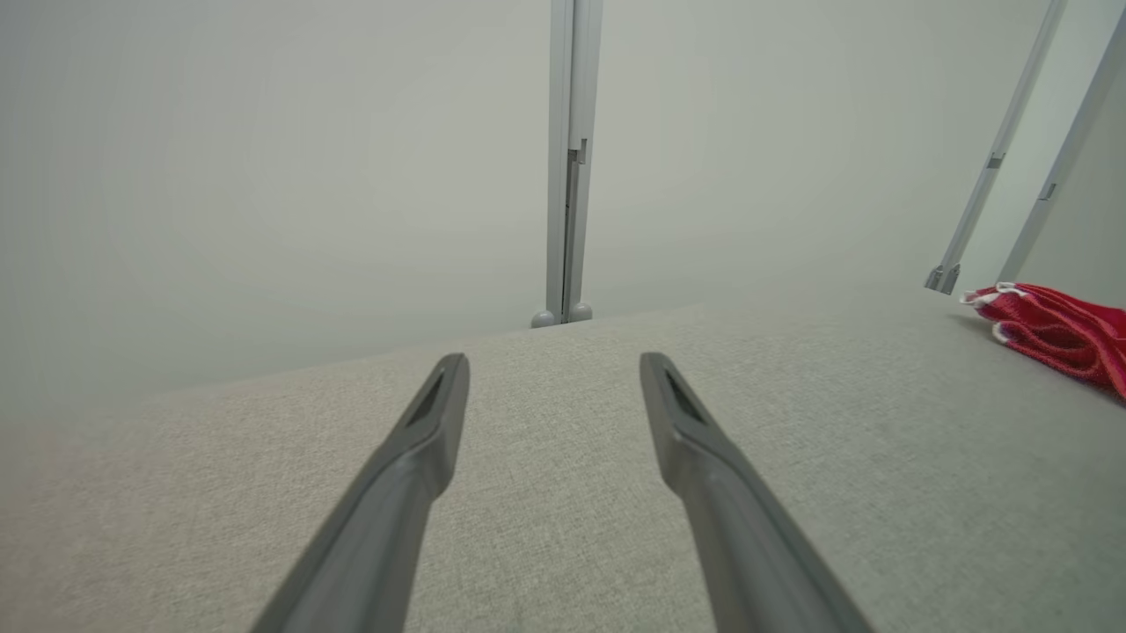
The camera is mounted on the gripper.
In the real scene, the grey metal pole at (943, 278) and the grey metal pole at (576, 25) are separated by 1077 millimeters, point to point.
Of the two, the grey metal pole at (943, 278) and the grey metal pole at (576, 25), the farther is the grey metal pole at (943, 278).
